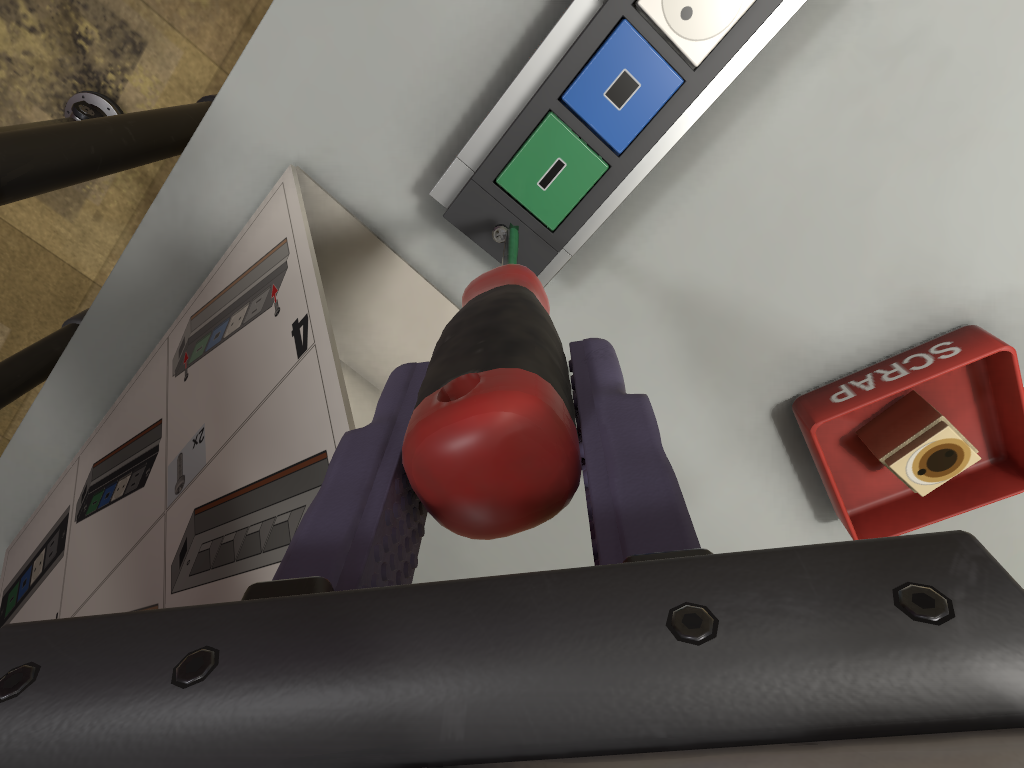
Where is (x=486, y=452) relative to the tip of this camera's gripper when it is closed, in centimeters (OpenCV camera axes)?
(-0.3, 1.1, -5.2)

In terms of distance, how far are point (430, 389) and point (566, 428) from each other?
0.028 m

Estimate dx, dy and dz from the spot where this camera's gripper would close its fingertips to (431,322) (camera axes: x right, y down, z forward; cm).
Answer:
(-5.0, -4.0, 23.0)

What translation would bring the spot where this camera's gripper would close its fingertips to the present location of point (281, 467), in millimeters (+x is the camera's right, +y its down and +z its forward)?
(-93, 34, 91)

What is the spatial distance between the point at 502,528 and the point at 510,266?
0.311 feet

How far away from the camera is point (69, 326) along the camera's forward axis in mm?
694

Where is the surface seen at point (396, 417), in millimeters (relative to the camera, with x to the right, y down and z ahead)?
(-24, 7, 126)

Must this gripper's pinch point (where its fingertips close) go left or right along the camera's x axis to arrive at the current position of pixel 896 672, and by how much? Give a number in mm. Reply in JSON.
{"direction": "right", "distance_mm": 34}

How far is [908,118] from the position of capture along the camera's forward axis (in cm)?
32.0

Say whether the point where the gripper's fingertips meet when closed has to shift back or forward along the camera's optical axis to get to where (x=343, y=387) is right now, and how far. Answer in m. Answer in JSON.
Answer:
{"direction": "forward", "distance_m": 0.082}

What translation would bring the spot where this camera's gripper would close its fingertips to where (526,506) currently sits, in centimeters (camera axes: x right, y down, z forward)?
(0.4, 2.1, -4.7)

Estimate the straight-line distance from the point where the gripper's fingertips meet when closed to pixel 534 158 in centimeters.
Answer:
17.2

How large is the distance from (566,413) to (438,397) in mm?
24

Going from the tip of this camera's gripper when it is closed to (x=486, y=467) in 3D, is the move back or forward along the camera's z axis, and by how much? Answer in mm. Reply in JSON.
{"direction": "back", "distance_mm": 51}

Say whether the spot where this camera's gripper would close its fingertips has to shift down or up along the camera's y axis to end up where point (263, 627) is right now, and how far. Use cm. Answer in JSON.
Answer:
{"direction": "down", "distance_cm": 2.6}

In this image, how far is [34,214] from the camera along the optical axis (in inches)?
43.22

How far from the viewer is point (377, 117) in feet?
1.074

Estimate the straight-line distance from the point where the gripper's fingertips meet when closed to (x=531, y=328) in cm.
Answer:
2.6

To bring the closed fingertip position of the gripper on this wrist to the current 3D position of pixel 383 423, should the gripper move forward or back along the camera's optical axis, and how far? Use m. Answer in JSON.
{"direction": "back", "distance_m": 0.029}

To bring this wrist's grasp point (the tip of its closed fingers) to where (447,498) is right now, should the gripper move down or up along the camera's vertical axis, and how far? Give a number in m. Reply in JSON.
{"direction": "down", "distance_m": 0.020}
